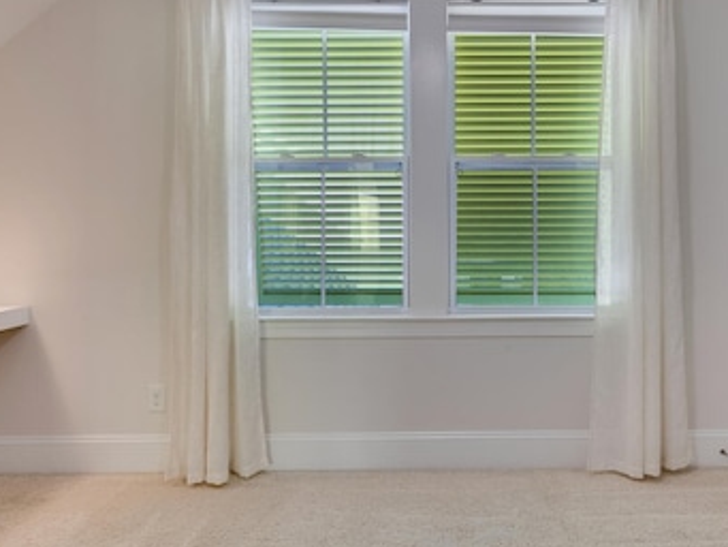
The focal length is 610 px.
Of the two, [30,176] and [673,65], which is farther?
[30,176]

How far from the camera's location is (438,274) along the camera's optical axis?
2.89 metres

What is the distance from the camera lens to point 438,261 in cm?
289

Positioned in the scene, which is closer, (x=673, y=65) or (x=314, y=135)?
(x=673, y=65)

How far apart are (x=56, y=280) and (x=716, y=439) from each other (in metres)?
3.17

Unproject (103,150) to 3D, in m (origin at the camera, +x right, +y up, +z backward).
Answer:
(-1.18, 0.58, -2.99)

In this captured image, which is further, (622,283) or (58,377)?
(58,377)

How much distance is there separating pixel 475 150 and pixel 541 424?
135 cm

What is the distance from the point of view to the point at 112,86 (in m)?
2.96

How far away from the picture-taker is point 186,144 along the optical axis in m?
2.81

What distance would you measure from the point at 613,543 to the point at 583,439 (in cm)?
69

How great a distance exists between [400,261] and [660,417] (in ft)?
4.60

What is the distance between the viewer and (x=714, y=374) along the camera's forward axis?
8.91ft

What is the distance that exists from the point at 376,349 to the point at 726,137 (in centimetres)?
193

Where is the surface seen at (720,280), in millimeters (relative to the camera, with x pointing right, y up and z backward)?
(1683, -37, -2675)

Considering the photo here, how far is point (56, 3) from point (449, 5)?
182cm

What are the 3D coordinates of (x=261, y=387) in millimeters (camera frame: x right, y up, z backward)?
(-453, -519, -2967)

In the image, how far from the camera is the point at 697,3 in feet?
8.49

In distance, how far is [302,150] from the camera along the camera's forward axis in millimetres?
3008

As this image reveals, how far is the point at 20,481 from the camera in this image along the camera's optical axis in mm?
3066

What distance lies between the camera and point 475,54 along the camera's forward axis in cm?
286
